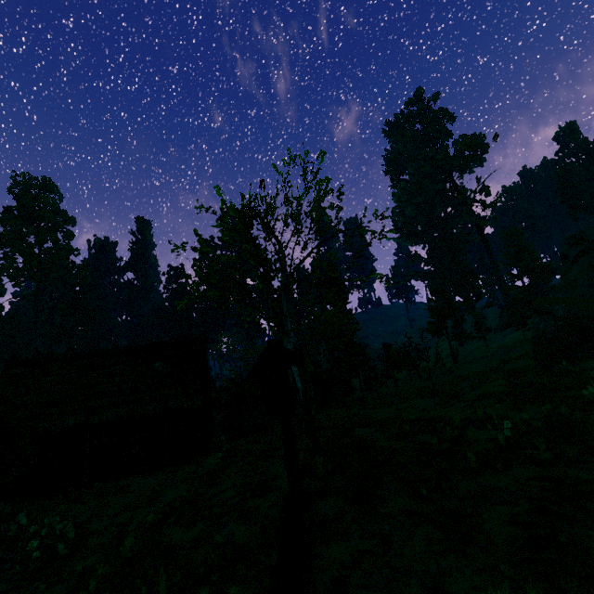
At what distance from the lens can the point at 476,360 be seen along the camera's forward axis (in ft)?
123

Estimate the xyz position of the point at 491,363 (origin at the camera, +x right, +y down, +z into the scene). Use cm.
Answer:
(2136, 729, 3262)

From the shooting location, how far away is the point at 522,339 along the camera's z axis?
3712 centimetres

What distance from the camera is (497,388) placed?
1888cm

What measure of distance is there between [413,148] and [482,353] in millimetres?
55140

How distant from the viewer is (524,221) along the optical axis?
79062 millimetres

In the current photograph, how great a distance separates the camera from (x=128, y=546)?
801 centimetres

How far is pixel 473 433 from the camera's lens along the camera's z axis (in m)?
10.0

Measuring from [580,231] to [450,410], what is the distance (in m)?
34.5

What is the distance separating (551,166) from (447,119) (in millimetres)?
33687

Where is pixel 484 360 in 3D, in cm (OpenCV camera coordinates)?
(2278, 771, 3600)

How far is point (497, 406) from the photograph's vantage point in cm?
1351

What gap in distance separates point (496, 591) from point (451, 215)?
3425 inches

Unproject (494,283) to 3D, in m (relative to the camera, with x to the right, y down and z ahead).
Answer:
(52.50, -3.58, 79.06)

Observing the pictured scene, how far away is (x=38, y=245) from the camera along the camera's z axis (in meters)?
59.9

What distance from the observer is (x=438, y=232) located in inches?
2783

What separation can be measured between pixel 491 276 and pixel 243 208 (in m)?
84.0
